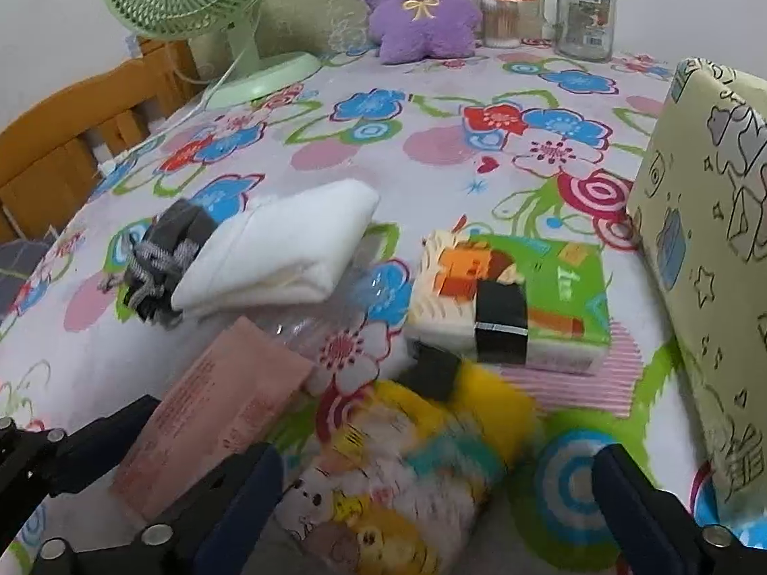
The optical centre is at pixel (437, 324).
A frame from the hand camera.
(1) Where in 3D space is the purple plush, relative to the camera? Use the camera axes x forward, y left, z up and give the answer in centimetres.
Solution: 37.9, 1.9, 39.7
